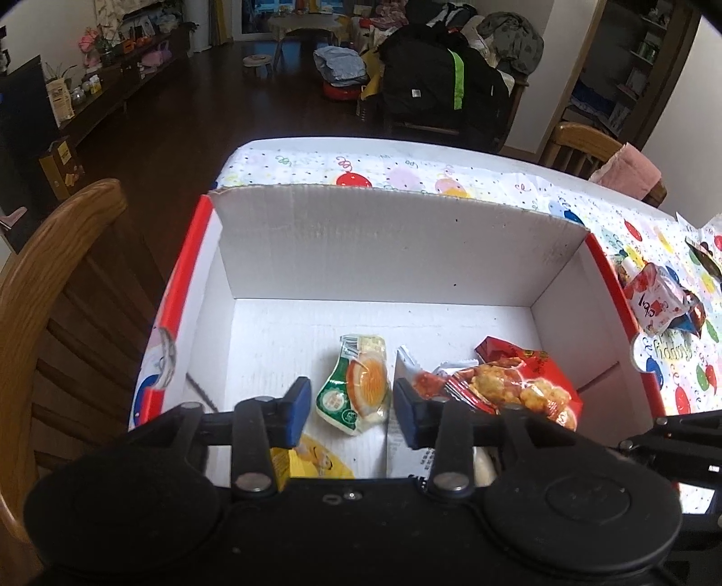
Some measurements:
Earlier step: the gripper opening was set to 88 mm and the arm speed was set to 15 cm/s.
Could you estimate how far the egg packet at pixel x=359, y=388 is from the camera? The range from the camera to the egg packet at pixel x=359, y=388 is 19.7 cm.
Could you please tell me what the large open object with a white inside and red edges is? It is an open cardboard box.
Say which is more distant from the camera: the yellow candy packet at pixel x=312, y=460 or point x=534, y=208. Ranking the yellow candy packet at pixel x=312, y=460 and point x=534, y=208 by depth, the farther comes out as point x=534, y=208.
How distant is the egg packet at pixel x=359, y=388 from the yellow candy packet at pixel x=312, y=460? The 3D distance between the yellow candy packet at pixel x=312, y=460 and the egg packet at pixel x=359, y=388 comes to 5.2 cm.
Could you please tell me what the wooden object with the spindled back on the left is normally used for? It is a chair, which is normally used for sitting on.
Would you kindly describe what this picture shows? A robot's or hand-held gripper is positioned over an open cardboard box holding a few packaged snacks, on a table with a colourful balloon-patterned cloth in a home.
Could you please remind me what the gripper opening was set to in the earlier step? The gripper opening was set to 88 mm.
